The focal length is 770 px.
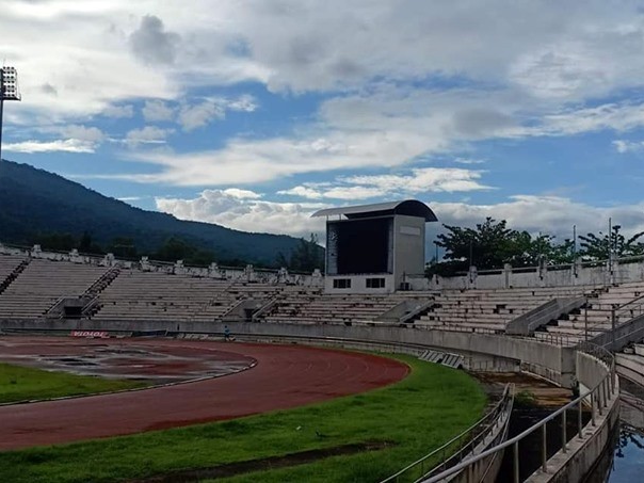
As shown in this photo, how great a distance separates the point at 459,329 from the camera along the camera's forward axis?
39293 millimetres

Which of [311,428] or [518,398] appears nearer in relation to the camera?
[311,428]

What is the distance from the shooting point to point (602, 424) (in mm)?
10779

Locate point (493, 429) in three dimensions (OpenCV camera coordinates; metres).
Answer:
(3.16, 3.47, 13.97)

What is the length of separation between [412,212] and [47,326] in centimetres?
3087

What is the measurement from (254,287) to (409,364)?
33678 mm

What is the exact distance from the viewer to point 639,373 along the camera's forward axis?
1937 centimetres

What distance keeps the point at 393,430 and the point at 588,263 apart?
29.4 m

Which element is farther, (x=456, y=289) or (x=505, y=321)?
(x=456, y=289)

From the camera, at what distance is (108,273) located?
73.6 m

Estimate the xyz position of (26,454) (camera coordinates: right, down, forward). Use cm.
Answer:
(-465, 336, 1241)

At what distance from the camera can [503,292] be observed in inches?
1725

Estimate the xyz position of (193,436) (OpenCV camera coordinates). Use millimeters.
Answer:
(-2346, 3582, 14241)

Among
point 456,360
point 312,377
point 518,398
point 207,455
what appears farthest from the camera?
point 456,360

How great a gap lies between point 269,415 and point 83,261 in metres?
67.4

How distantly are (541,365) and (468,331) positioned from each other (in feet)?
37.9

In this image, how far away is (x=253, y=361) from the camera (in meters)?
34.7

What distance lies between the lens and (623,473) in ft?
30.7

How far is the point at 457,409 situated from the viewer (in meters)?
17.7

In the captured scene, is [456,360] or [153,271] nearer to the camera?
[456,360]

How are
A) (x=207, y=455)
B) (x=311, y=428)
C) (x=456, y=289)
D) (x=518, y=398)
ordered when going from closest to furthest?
(x=207, y=455) → (x=311, y=428) → (x=518, y=398) → (x=456, y=289)

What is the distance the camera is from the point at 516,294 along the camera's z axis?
1652 inches

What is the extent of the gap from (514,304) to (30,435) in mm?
29453
